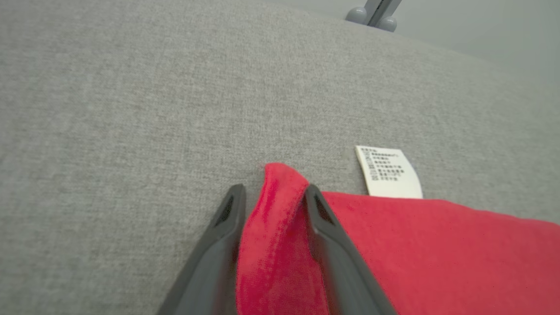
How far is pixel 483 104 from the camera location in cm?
19.6

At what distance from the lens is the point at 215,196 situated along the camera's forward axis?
0.098m

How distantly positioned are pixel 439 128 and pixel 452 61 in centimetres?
12.2

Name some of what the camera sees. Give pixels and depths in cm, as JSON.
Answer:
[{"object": "white care label", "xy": [389, 172], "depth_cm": 12.0}]

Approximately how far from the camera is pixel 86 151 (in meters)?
0.095

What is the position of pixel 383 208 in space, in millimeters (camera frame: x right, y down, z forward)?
(49, 24, 111)

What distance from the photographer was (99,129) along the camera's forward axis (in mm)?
102

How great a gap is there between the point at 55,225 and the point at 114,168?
0.027 metres

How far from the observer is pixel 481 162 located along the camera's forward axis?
5.95 inches

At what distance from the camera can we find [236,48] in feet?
0.503

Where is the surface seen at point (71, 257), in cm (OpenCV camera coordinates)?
(-7.0, 3.3, 7.5)

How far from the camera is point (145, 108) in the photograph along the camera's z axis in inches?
4.43

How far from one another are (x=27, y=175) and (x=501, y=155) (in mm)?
262

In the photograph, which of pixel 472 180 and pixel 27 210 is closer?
pixel 27 210

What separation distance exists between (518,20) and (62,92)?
804 millimetres

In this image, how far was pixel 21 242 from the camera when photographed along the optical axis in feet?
0.243

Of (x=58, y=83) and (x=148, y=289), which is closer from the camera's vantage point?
(x=148, y=289)

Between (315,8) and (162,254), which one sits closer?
(162,254)
